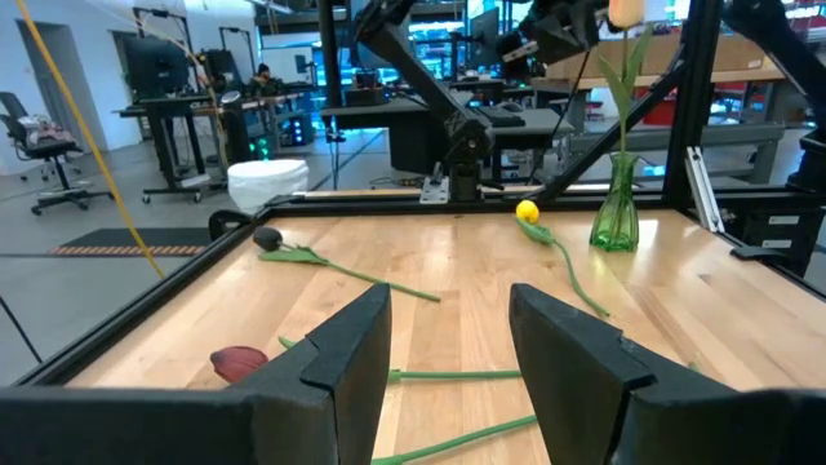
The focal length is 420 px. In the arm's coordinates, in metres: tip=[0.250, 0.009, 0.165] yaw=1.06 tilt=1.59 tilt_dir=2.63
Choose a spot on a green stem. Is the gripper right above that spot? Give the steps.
Green stem: pixel (483, 432)
Going straight down, the gripper lands: below the image
Offset right in the image ~ 0.026 m
Offset up in the image ~ 0.140 m
Image right, in the arm's axes = (cos(yaw), sin(yaw)) = (cos(1.06), sin(1.06)) = (0.489, 0.872)
Image up, in the arm's axes = (-sin(yaw), cos(yaw)) = (-0.872, 0.489)
Move = offset right * image right + offset up * image up = 0.026 * (0.489, 0.872) + 0.140 * (-0.872, 0.489) = (-0.109, 0.091) m
Target = tip + move = (0.250, 0.009) + (-0.109, 0.091) = (0.141, 0.100) m
Distance to move = sqrt((-0.109)**2 + 0.091**2) = 0.142 m
Lined up (within 0.02 m)? 0.142 >= 0.02, so no
